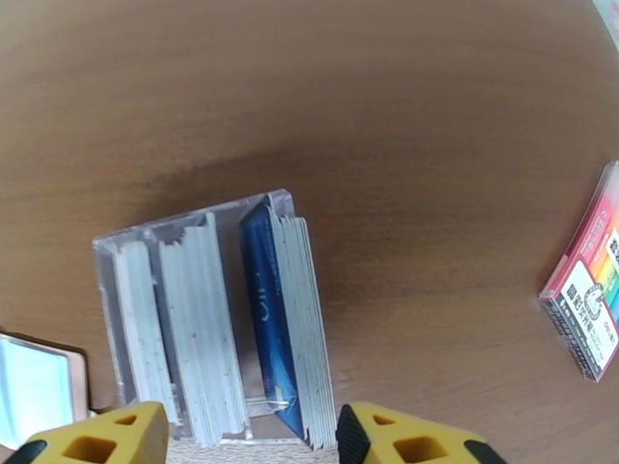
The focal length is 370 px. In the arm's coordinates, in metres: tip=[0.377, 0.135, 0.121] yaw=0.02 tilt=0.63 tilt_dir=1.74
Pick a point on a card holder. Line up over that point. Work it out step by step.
Card holder: pixel (212, 306)
Going straight down, the gripper lands at: (285, 373)
Gap right in the image ~ -0.028 m
Gap up in the image ~ 0.026 m
Image right, in the arm's axes = (cos(yaw), sin(yaw)) = (cos(0.02), sin(0.02)) = (1.000, 0.020)
Image up, in the arm's axes = (-sin(yaw), cos(yaw)) = (-0.020, 1.000)
Move = gap right * image right + gap up * image up = -0.028 * (1.000, 0.020) + 0.026 * (-0.020, 1.000) = (-0.029, 0.025) m
New position = tip + move = (0.377, 0.135) + (-0.029, 0.025) = (0.348, 0.160) m
Distance to move = sqrt((-0.029)**2 + 0.025**2) = 0.038 m
Lined up to begin with (within 0.02 m)? 0.038 >= 0.02, so no
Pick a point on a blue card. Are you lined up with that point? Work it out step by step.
Blue card: pixel (261, 265)
Going straight down, the gripper lands at: (285, 373)
Gap right in the image ~ -0.009 m
Gap up in the image ~ 0.041 m
Image right, in the arm's axes = (cos(yaw), sin(yaw)) = (cos(0.02), sin(0.02)) = (1.000, 0.020)
Image up, in the arm's axes = (-sin(yaw), cos(yaw)) = (-0.020, 1.000)
Move = gap right * image right + gap up * image up = -0.009 * (1.000, 0.020) + 0.041 * (-0.020, 1.000) = (-0.010, 0.041) m
New position = tip + move = (0.377, 0.135) + (-0.010, 0.041) = (0.367, 0.176) m
Distance to move = sqrt((-0.010)**2 + 0.041**2) = 0.042 m
Lined up (within 0.02 m)? 0.042 >= 0.02, so no
